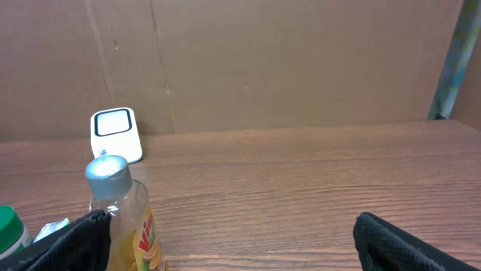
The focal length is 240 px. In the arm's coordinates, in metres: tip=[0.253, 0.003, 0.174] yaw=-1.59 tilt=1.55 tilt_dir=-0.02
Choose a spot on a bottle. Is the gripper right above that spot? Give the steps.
Bottle: at (121, 194)
Where the gripper would land: below the image
Gap right in the image ≈ -0.095 m
Gap up in the image ≈ 0.078 m
Image right, in the arm's axes = (cos(yaw), sin(yaw)) = (cos(-1.59), sin(-1.59)) = (-0.019, -1.000)
Image up, in the arm's axes = (-sin(yaw), cos(yaw)) = (1.000, -0.019)
Move = gap right × image right + gap up × image up = -0.095 × (-0.019, -1.000) + 0.078 × (1.000, -0.019) = (0.080, 0.094) m
Goal = tip + move = (0.253, 0.003) + (0.080, 0.094) = (0.333, 0.097) m
Distance to move = √(0.080² + 0.094²) = 0.123 m
Lined up (within 0.02 m)? 0.123 ≥ 0.02, so no
